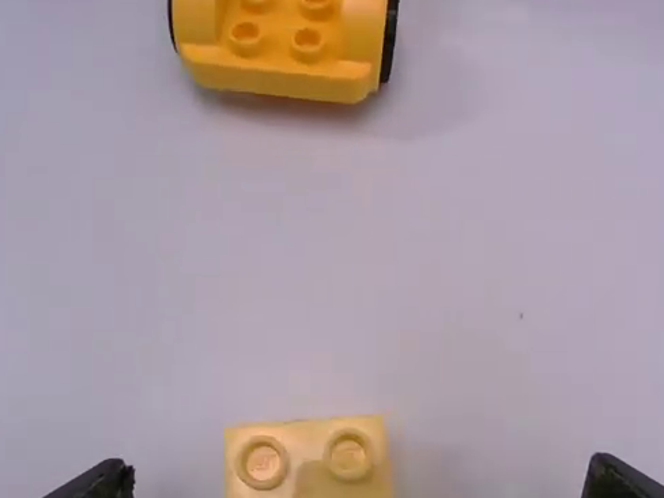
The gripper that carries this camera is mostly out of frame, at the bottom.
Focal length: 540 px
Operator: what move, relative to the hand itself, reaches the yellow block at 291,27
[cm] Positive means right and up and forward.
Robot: (-1.8, 7.4, 8.7)
